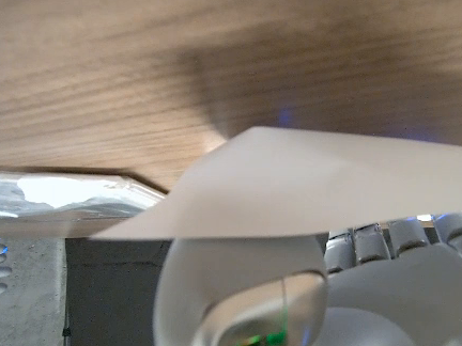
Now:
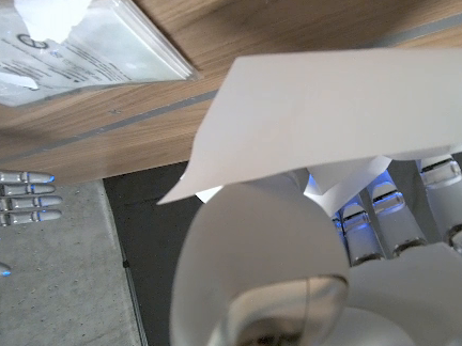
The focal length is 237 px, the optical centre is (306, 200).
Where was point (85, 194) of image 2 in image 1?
[39, 249]
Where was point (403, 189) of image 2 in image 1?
hidden
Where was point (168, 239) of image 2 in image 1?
[124, 311]
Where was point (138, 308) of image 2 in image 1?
out of view
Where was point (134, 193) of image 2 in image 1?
[97, 254]
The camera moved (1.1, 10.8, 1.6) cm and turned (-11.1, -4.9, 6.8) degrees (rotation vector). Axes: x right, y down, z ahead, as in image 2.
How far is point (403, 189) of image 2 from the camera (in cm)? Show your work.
Match in image 1: hidden, so can't triangulate
Estimated depth ≈ 60.1 cm
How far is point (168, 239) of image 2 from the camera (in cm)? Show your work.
Match in image 1: (124, 311)
Lens distortion: small, but non-square pixels can throw off triangulation
Estimated depth ≈ 86.9 cm
